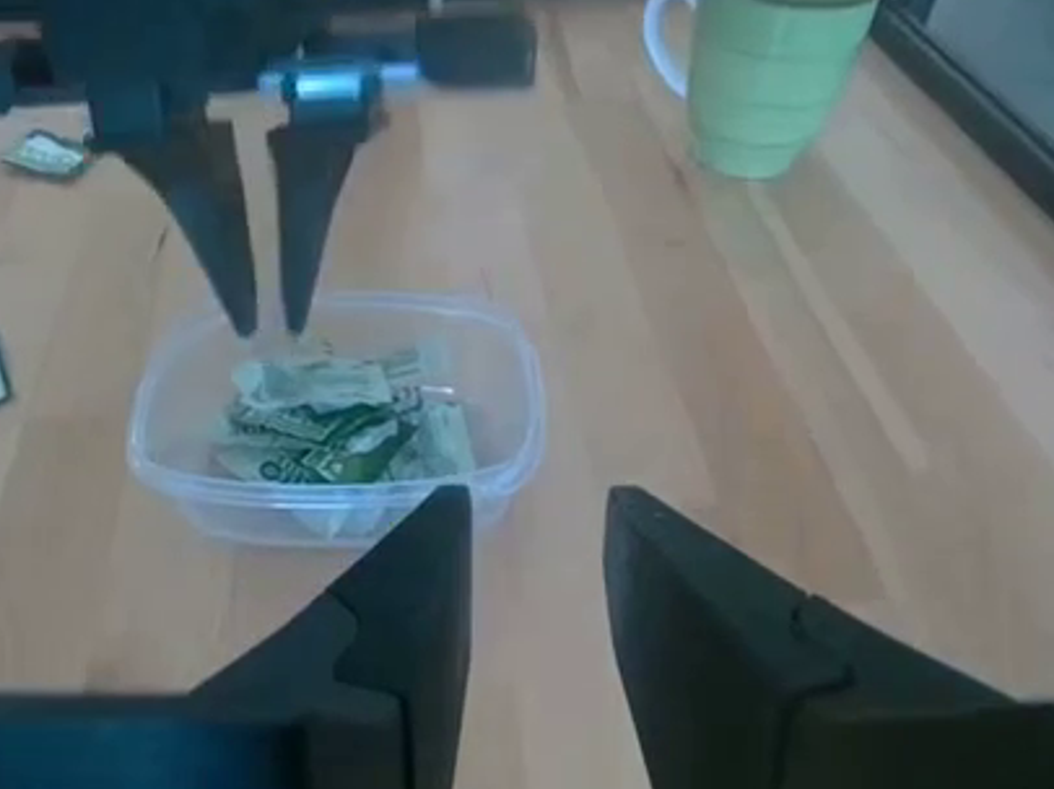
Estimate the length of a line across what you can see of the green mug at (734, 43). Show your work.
True size ≈ 12.2 cm
Edge pixels: (644, 8), (844, 87)
Apparent size = sqrt((844 - 644)^2 + (87 - 8)^2) = 215 px
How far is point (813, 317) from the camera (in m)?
0.401
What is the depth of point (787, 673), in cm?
6.1
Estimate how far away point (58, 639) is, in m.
0.287
